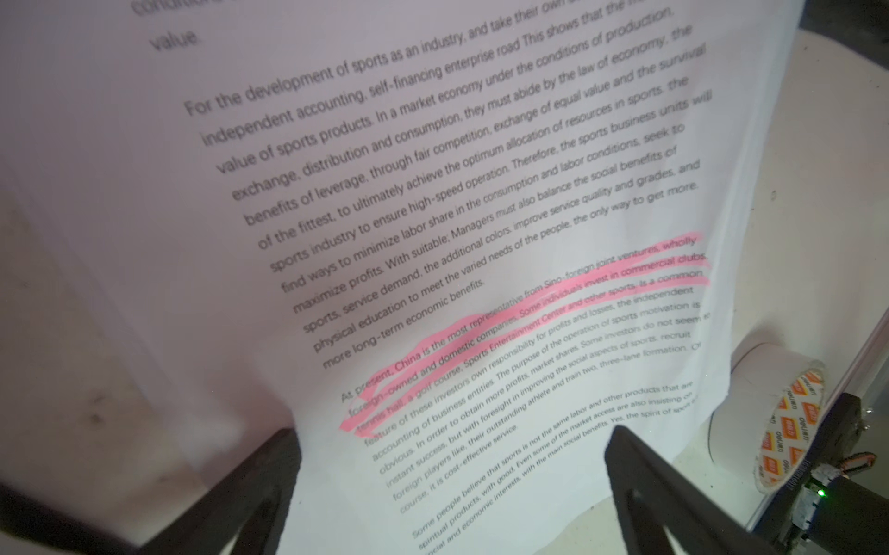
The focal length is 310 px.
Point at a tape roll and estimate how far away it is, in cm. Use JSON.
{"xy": [764, 424], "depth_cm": 18.6}
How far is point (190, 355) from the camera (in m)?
0.08
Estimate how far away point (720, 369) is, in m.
0.20
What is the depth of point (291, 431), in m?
0.09
